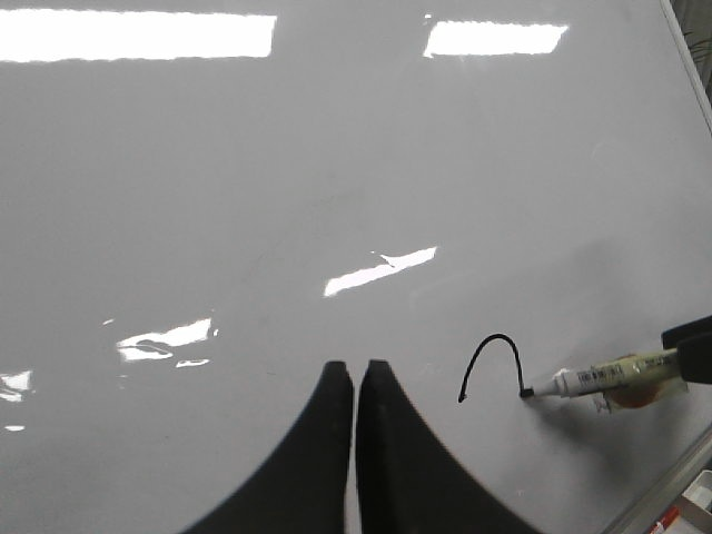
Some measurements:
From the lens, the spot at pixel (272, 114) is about 27 centimeters away.
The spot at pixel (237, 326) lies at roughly 23 centimeters from the camera.
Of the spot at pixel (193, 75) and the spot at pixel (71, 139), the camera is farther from the spot at pixel (193, 75).
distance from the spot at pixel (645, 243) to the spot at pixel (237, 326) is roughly 35 centimeters
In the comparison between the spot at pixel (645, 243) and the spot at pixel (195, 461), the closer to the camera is the spot at pixel (195, 461).
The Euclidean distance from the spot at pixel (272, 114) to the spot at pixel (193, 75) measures 4 centimeters.
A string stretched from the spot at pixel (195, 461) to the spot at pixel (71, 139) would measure 13 centimeters.
